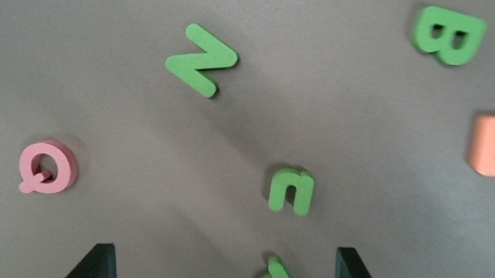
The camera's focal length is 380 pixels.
If y increases upward from the bottom of the image, is the y of the small green letter at [450, 34] minus the y of the orange letter at [492, 147] negative or positive?
=> positive
When the orange letter at [492, 147] is dragged toward the photo's centre, which side of it trails, left or right?
=> right
A scan reads the image's pixels row by row starting from the top. Which does it reach first, the orange letter at [492, 147] or the small green letter at [450, 34]?
=> the small green letter
